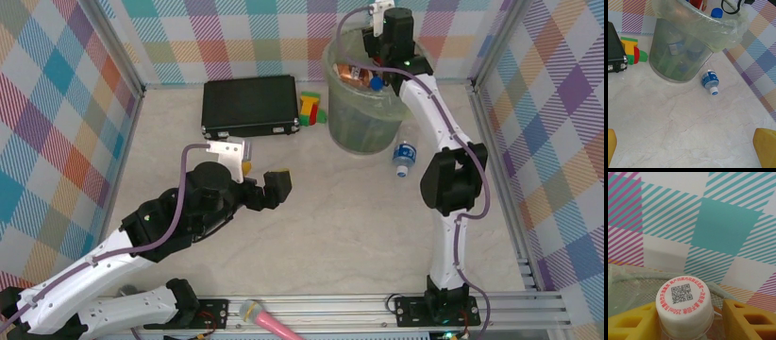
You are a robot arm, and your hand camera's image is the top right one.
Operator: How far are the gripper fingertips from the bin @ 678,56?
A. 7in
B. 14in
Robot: B. 14in
